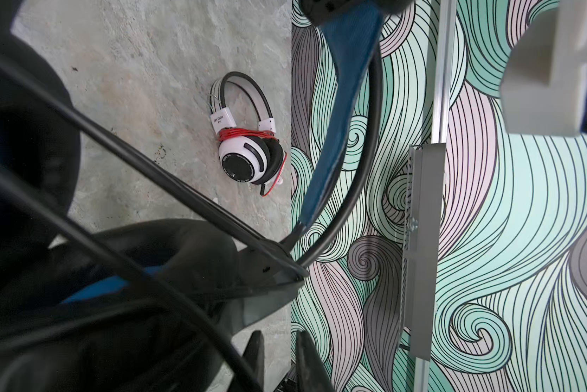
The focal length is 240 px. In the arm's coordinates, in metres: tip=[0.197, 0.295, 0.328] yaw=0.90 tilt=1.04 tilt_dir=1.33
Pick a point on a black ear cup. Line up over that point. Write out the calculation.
Black ear cup: pixel (276, 153)
Where the gripper would land: (36, 239)
Error right in the image ~ 0.355 m
Error up in the image ~ 0.117 m
Image right, in the arm's axes = (cos(yaw), sin(yaw)) = (cos(0.90), sin(0.90)) = (0.622, 0.783)
Image up, in the arm's axes = (-sin(yaw), cos(yaw)) = (-0.783, 0.622)
Move = error right * image right + error up * image up = 0.355 * (0.622, 0.783) + 0.117 * (-0.783, 0.622) = (0.129, 0.351) m
New position = tip + move = (0.197, 0.295) + (0.129, 0.351) = (0.326, 0.646) m
Length of the move = sqrt(0.129**2 + 0.351**2) = 0.374 m
Lined up already (within 0.02 m)? 0.374 >= 0.02, so no
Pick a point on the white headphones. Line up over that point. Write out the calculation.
White headphones: pixel (252, 155)
Where the gripper would land: (36, 239)
Error right in the image ~ 0.279 m
Error up in the image ~ 0.105 m
Image right, in the arm's axes = (cos(yaw), sin(yaw)) = (cos(0.90), sin(0.90)) = (0.622, 0.783)
Image up, in the arm's axes = (-sin(yaw), cos(yaw)) = (-0.783, 0.622)
Move = error right * image right + error up * image up = 0.279 * (0.622, 0.783) + 0.105 * (-0.783, 0.622) = (0.091, 0.284) m
New position = tip + move = (0.197, 0.295) + (0.091, 0.284) = (0.288, 0.579) m
Length of the move = sqrt(0.091**2 + 0.284**2) = 0.298 m
Lined up already (within 0.02 m)? 0.298 >= 0.02, so no
